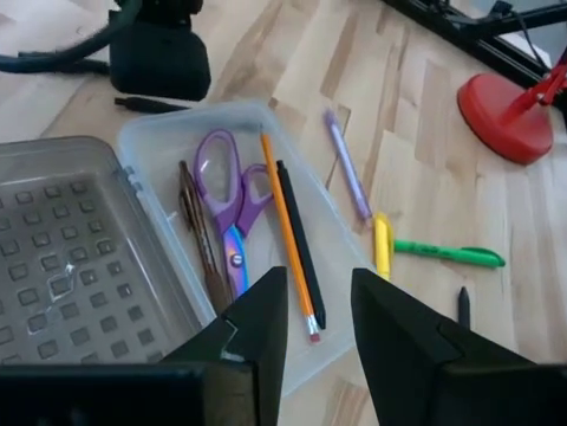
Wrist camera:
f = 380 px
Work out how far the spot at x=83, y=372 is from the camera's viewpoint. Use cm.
3.5 cm.
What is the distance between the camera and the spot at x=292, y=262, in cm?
30.4 cm.
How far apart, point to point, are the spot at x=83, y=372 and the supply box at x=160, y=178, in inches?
11.0 in.
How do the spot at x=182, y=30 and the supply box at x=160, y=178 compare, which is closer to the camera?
The spot at x=182, y=30.
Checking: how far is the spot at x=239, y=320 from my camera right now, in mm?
73 mm.
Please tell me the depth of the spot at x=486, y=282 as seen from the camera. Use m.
0.385 m.
